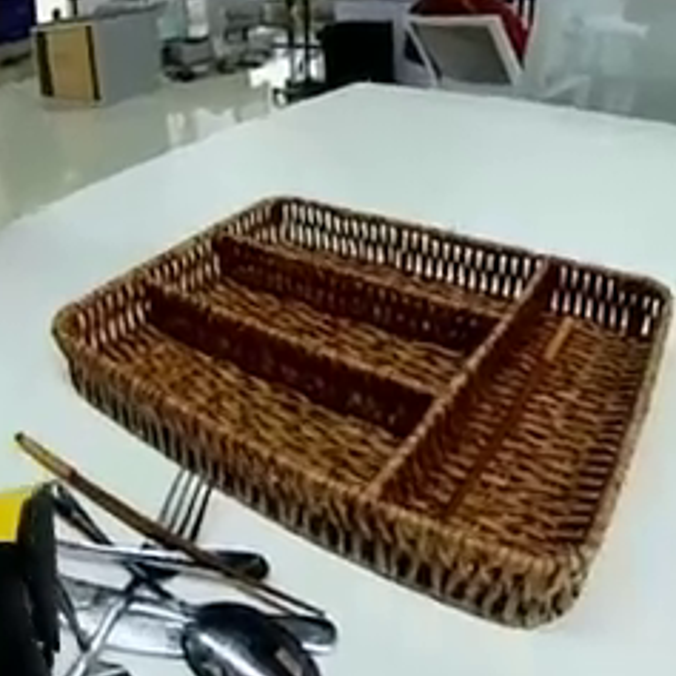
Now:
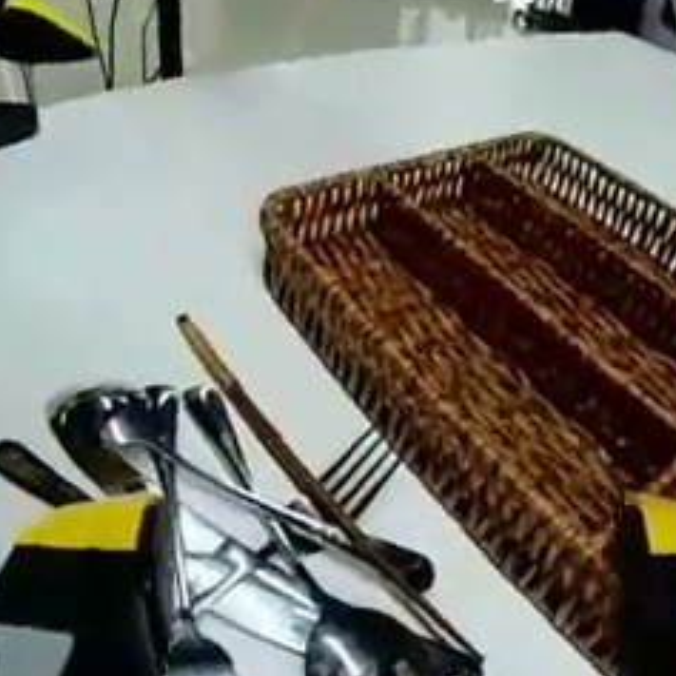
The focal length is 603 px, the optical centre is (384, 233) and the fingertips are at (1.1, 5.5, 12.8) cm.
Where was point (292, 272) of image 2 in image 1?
[91, 372]
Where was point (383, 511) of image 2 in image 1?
[213, 530]
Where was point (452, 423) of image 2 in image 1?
[248, 448]
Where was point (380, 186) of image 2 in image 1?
[146, 283]
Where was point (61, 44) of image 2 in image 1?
out of view
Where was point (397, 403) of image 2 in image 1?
[199, 446]
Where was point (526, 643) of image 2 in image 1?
[359, 594]
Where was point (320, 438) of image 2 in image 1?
[148, 490]
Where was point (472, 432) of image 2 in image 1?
[266, 449]
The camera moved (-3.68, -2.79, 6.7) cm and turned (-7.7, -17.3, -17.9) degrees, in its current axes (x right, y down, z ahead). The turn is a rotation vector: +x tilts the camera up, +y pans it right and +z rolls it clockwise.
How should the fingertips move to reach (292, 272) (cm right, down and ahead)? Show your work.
In image 1: (91, 372)
Lens distortion: too large to triangulate
Estimated depth ≈ 31.9 cm
Right of the camera = (x − centre x) × depth / focal length = (292 − 384) × 31.9 / 603 = -4.9 cm
Down from the camera = (y − centre y) × depth / focal length = (272 − 233) × 31.9 / 603 = 2.1 cm
From the fingertips = (right, down, depth) − fingertips = (-4.9, 2.1, 31.9) − (1.1, 5.5, 12.8) = (-6.0, -3.4, 19.1) cm
If I closed now, would that point be between the fingertips? no
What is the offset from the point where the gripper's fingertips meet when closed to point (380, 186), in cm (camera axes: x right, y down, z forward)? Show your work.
In image 1: (146, 283)
Lens distortion: too large to triangulate
Estimated depth ≈ 38.2 cm
Right of the camera = (x − centre x) × depth / focal length = (380 − 384) × 38.2 / 603 = -0.3 cm
Down from the camera = (y − centre y) × depth / focal length = (186 − 233) × 38.2 / 603 = -3.0 cm
From the fingertips = (right, down, depth) − fingertips = (-0.3, -3.0, 38.2) − (1.1, 5.5, 12.8) = (-1.4, -8.5, 25.4) cm
If I closed now, would that point be between the fingertips? no
